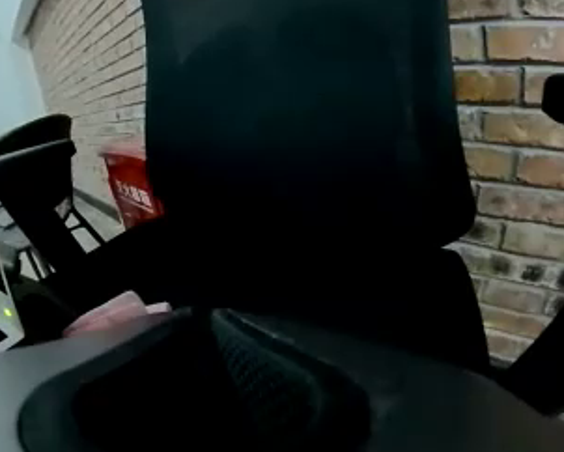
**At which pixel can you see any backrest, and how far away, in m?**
column 292, row 64, 0.32 m

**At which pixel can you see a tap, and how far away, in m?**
tap not visible

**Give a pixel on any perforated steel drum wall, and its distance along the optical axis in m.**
no perforated steel drum wall visible

